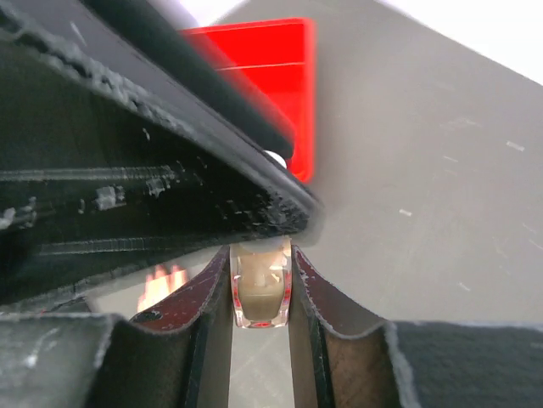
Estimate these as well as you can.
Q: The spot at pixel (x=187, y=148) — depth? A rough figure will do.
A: 0.07 m.
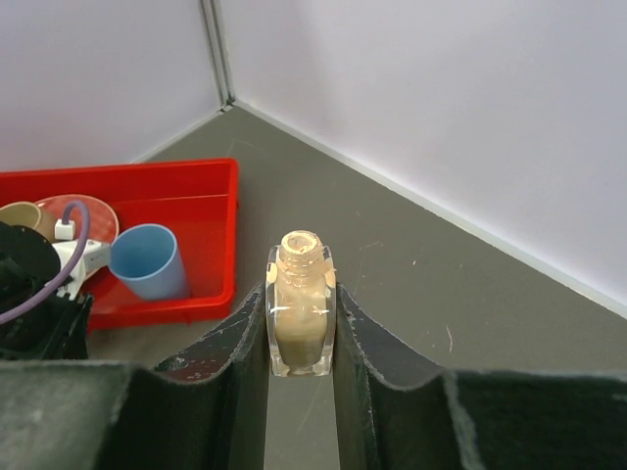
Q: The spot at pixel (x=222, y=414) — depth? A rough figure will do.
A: 0.06 m.
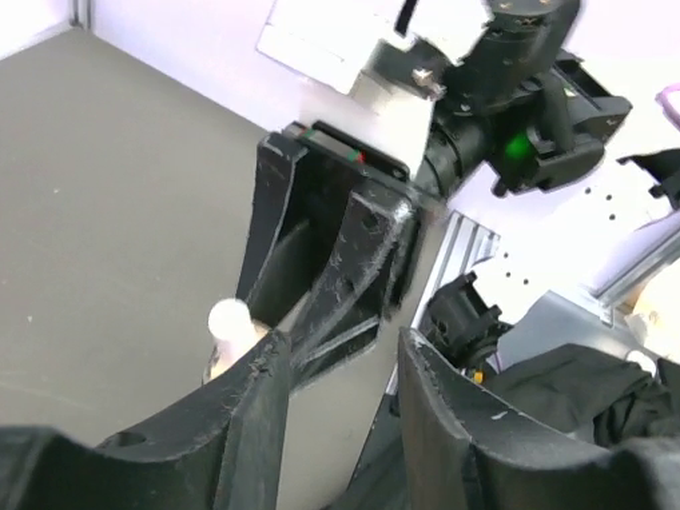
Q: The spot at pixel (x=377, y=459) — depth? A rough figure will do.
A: 0.55 m.
